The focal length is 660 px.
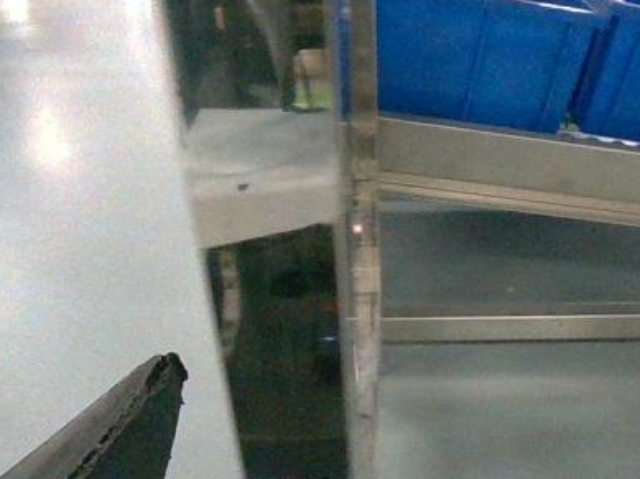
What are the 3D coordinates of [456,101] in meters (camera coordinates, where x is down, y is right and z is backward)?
(-0.177, 0.175, -0.833)

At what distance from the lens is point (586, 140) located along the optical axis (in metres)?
0.823

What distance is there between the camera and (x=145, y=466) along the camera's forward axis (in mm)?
93

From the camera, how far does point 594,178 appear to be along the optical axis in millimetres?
828

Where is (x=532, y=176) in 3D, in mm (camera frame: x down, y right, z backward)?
(-80, 273, -832)

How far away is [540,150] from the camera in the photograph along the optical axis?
0.810m

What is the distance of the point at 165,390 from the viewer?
0.100m

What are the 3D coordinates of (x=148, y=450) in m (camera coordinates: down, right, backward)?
(0.029, -0.023, -0.094)

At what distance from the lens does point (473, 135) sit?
803 mm

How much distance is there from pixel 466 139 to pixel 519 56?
4.72 inches

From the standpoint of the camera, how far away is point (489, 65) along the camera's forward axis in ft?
2.630

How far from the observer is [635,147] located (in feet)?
2.703

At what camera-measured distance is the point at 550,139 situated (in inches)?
31.77
